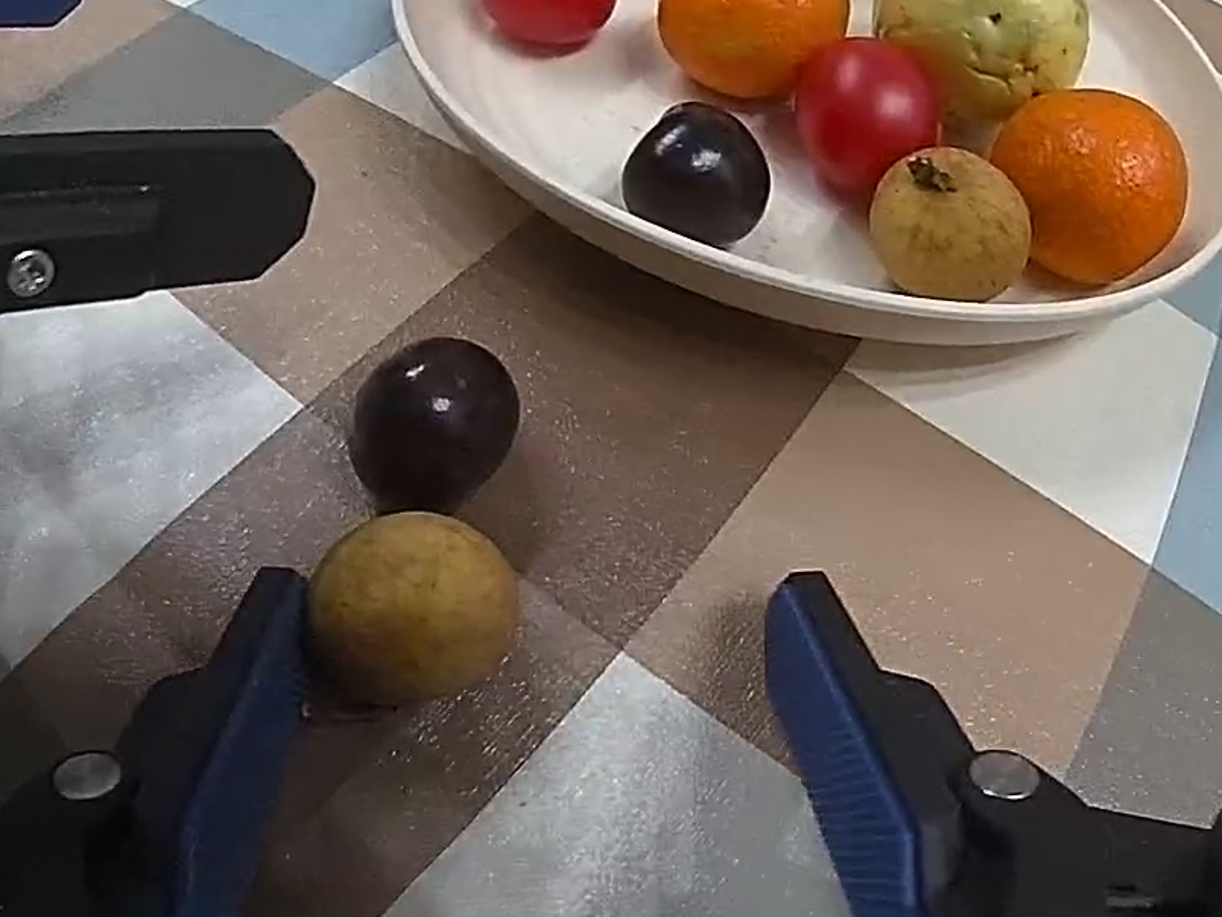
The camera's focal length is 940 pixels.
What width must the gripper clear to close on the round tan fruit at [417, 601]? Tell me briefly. roughly 2.6 cm
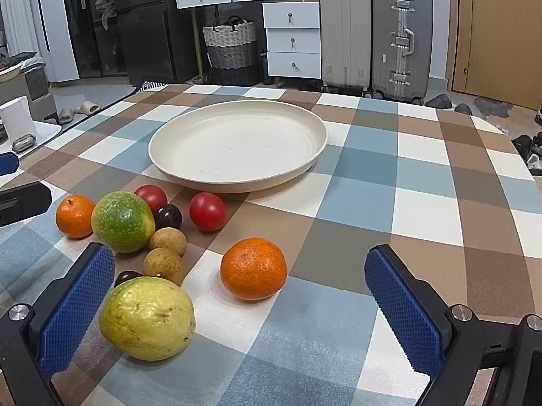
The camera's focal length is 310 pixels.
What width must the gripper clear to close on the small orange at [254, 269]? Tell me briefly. roughly 3.9 cm
